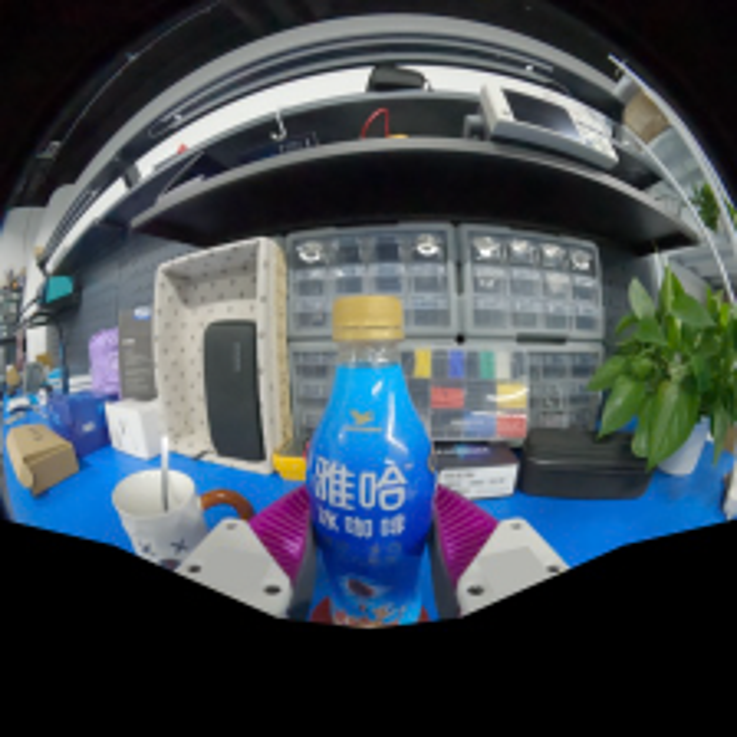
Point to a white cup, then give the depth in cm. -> <156, 508>, 18.2cm
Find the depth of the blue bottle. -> 9.2cm
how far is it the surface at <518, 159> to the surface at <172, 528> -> 50.8cm
